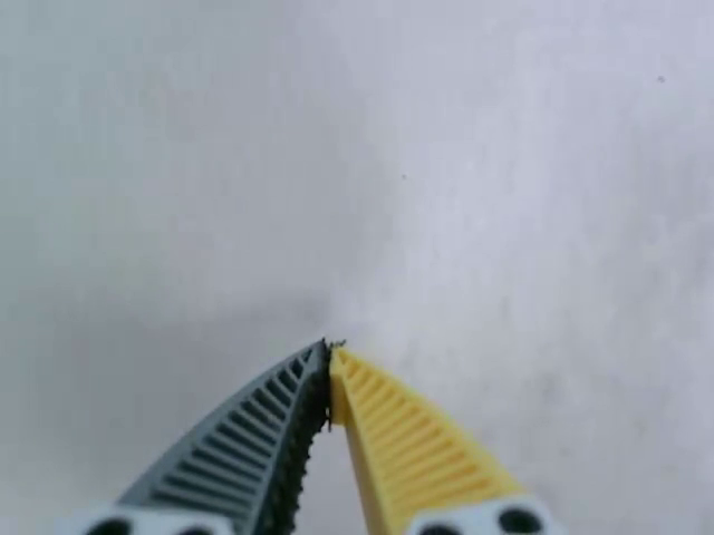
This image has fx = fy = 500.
Input: Depth to the spot at pixel <2, 265>, please. In cm, please.
Output: 14.3cm.
Input: How far does the camera sit from the spot at pixel <60, 515>, in cm?
Output: 14.6cm.
Input: how far is it the spot at pixel <2, 265> to the spot at pixel <345, 271>
In cm, please.
Output: 9.7cm.
